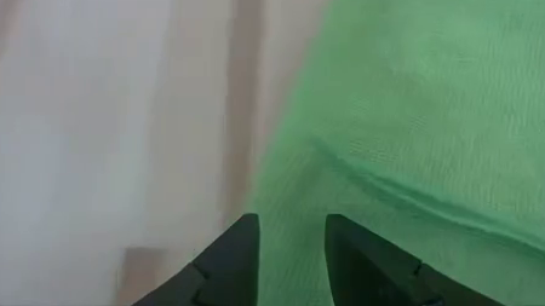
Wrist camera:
Q: How far in front of the end effector tip, along its axis, is the towel seen at (447, 122)?
(A) 3 centimeters (B) 1 centimeter (C) 5 centimeters
A: C
Q: For alignment with the towel seen at (447, 122), how should the TCP move across and up or down in its own frame?
(A) 6 centimeters to the right / 2 centimeters up (B) 6 centimeters to the left / 2 centimeters up
A: A
